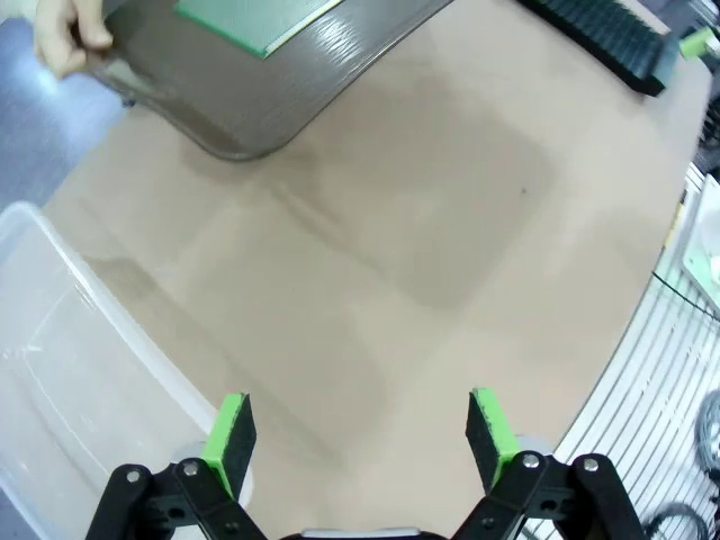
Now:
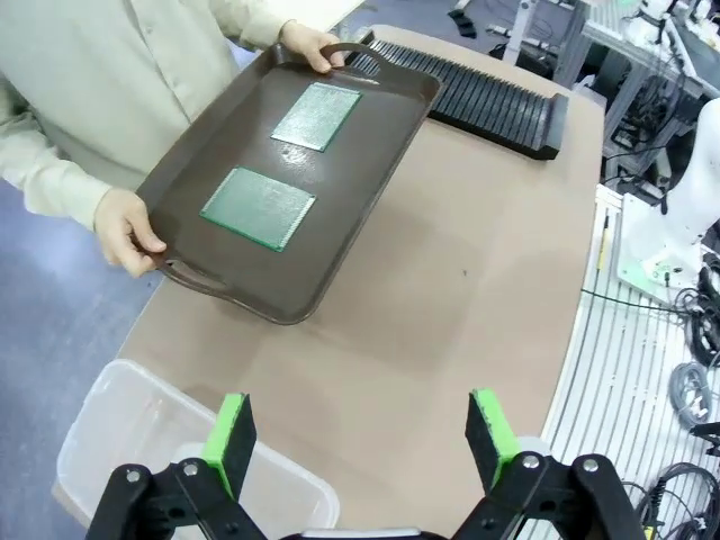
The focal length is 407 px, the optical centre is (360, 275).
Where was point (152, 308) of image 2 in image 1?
[101, 147]
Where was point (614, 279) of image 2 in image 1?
[678, 265]
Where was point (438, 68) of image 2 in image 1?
out of view
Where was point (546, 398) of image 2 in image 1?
[586, 392]
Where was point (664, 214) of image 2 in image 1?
out of view
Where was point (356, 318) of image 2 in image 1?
[363, 211]
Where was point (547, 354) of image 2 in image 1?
[602, 334]
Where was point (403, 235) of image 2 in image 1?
[455, 119]
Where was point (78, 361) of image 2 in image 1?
hidden
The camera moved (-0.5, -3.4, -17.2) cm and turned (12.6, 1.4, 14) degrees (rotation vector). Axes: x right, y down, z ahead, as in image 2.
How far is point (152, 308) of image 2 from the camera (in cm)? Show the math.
Match in image 1: (101, 147)
Lens distortion: too large to triangulate
Estimated depth ≈ 55.9 cm
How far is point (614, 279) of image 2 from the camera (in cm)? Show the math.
Match in image 1: (678, 265)
Lens distortion: too large to triangulate
Estimated depth ≈ 73.5 cm
